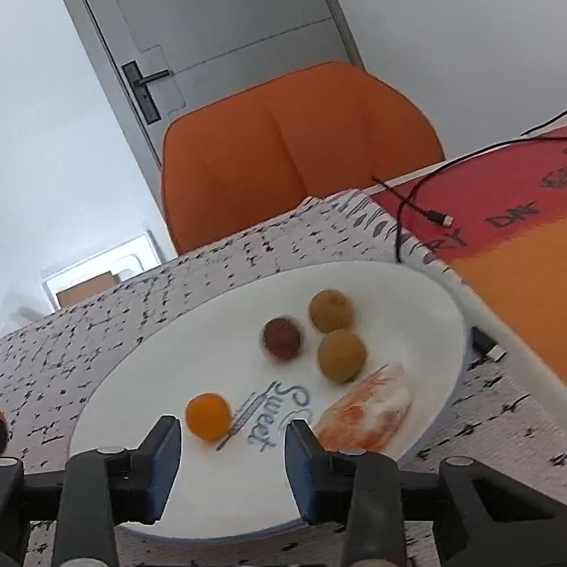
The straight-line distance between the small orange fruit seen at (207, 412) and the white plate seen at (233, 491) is 1.8 inches.
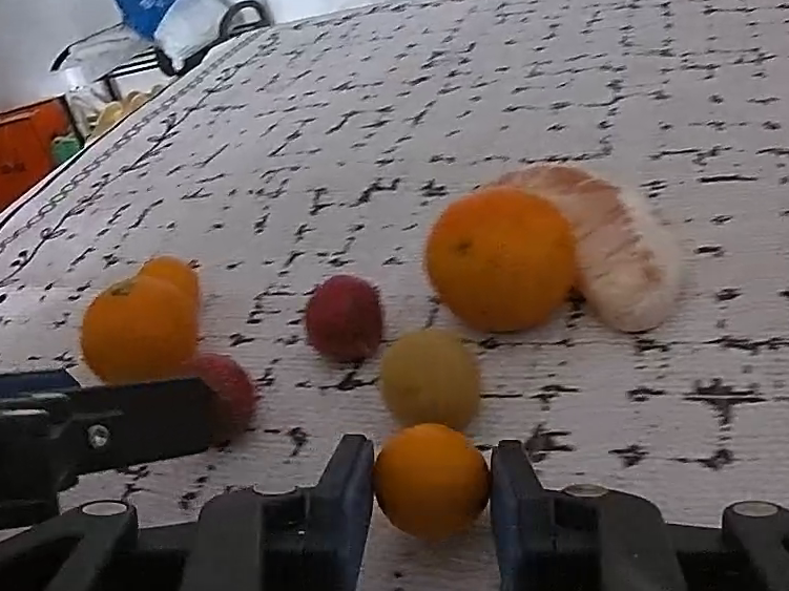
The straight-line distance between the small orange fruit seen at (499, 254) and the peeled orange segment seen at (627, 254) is 1.5 inches.
